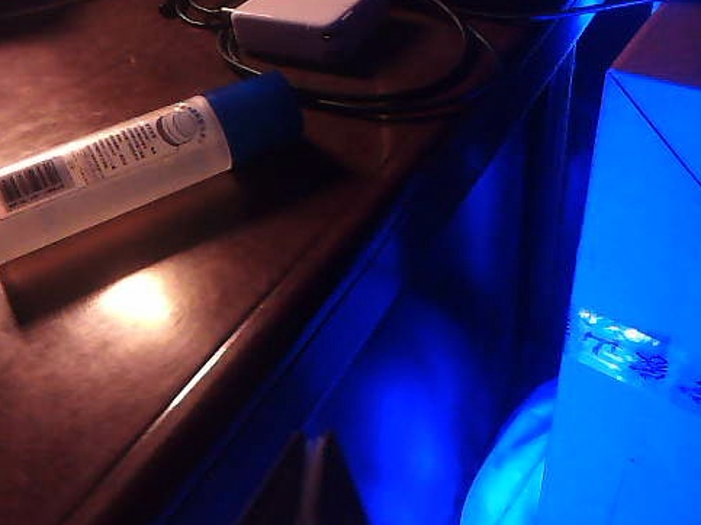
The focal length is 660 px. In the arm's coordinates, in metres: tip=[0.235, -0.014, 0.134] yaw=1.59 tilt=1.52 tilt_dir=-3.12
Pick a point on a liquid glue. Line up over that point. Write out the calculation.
Liquid glue: pixel (121, 168)
Going straight down, the gripper lands: below the picture
Gap right in the picture ≈ -0.113 m
Gap up in the picture ≈ 0.186 m
Picture right, in the arm's axes = (cos(yaw), sin(yaw)) = (cos(1.59), sin(1.59)) = (-0.019, 1.000)
Picture up, in the arm's axes = (-sin(yaw), cos(yaw)) = (-1.000, -0.019)
Move = gap right * picture right + gap up * picture up = -0.113 * (-0.019, 1.000) + 0.186 * (-1.000, -0.019) = (-0.184, -0.117) m
Goal = tip + move = (0.235, -0.014) + (-0.184, -0.117) = (0.051, -0.131) m
Length of the move = sqrt((-0.184)^2 + (-0.117)^2) = 0.218 m
Already lined up (within 0.02 m)? 0.218 >= 0.02, so no
